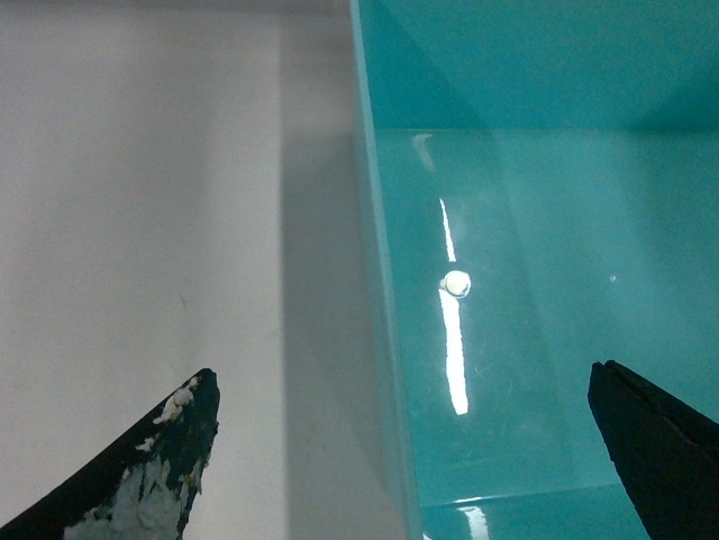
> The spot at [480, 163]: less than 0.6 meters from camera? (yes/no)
Yes
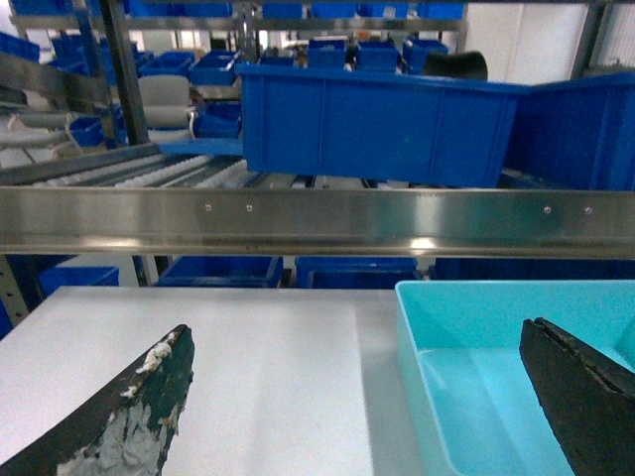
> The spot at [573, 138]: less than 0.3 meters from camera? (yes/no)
No
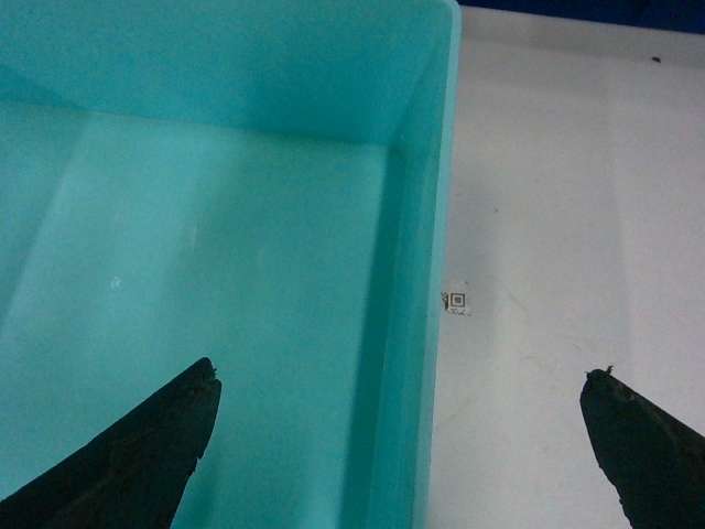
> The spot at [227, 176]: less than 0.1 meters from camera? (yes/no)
No
